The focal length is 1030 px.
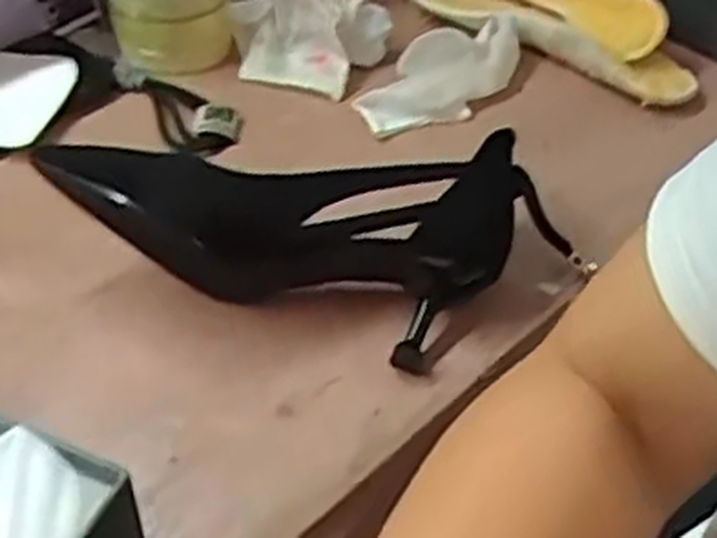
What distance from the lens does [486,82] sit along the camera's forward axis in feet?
2.33

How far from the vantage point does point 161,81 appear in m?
0.72

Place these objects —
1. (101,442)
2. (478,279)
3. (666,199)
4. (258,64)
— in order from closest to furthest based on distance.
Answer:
(666,199) → (101,442) → (478,279) → (258,64)

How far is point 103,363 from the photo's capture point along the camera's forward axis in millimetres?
528

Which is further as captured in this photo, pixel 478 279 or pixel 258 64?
pixel 258 64

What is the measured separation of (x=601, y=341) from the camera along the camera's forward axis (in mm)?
342

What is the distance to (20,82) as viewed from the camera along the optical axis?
0.68m

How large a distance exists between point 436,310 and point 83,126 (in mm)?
301

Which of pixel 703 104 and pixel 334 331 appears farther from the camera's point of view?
pixel 703 104

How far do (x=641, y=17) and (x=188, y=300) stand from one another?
15.48 inches

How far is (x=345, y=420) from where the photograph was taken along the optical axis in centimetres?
51.3

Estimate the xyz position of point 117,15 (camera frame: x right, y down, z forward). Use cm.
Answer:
(-16.7, -17.6, 70.7)

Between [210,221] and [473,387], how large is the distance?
0.523 ft

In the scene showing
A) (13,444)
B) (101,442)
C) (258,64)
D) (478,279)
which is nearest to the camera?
(13,444)

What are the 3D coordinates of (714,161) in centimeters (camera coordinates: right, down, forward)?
(11.2, -3.4, 32.4)

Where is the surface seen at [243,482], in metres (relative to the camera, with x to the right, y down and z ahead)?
(-0.054, 0.100, 0.484)

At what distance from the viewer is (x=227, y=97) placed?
69.2 centimetres

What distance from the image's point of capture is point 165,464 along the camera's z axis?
0.49 m

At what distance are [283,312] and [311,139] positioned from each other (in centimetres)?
19.3

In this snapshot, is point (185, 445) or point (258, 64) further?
point (258, 64)

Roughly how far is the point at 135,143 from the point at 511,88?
272 mm

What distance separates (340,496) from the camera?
0.48m

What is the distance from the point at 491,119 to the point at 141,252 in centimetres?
27.4
